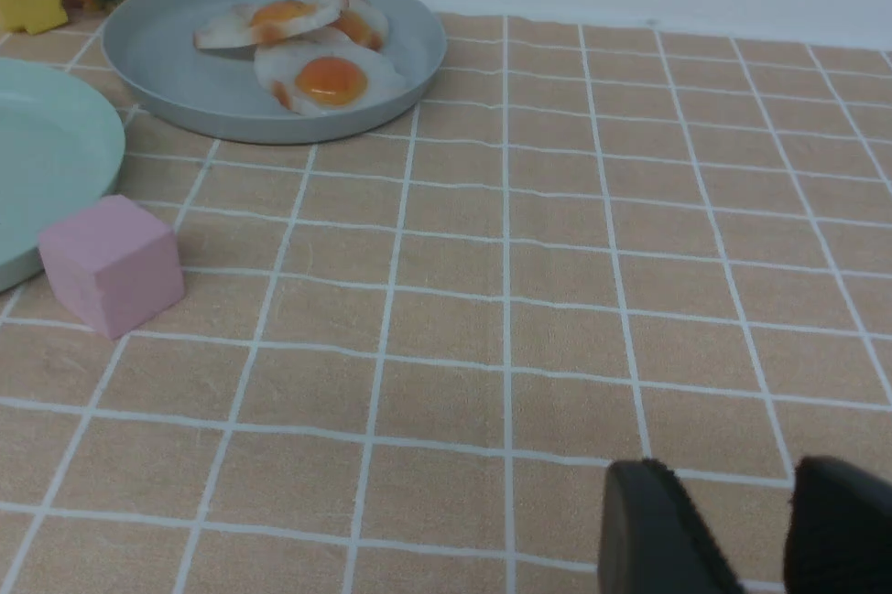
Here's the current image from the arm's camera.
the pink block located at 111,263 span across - 5.2 centimeters
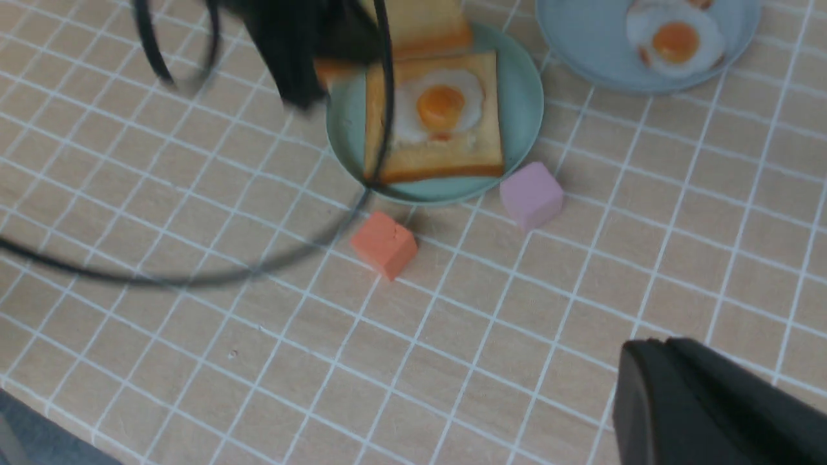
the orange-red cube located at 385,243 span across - 4.6 centimeters
